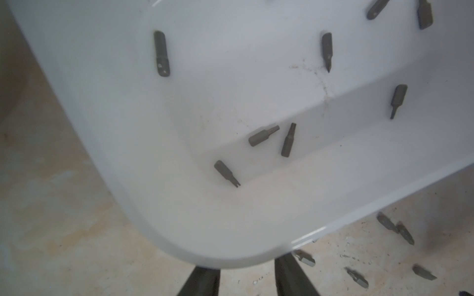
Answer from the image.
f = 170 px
The in-plane displacement between the gripper axis and the storage box @ 230,76 amounts to 0.007 meters left and 0.080 meters up.
Along the gripper's pointing direction, the storage box @ 230,76 lies ahead of the fingertips by 0.067 meters.
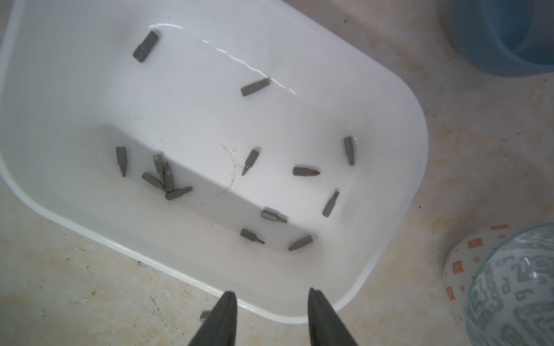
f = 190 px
The in-plane displacement between the gripper axis and the storage box @ 413,149 amounts to 0.087 meters right and 0.050 meters up.
Along the gripper's pointing direction, the storage box @ 413,149 lies ahead of the fingertips by 0.055 meters.
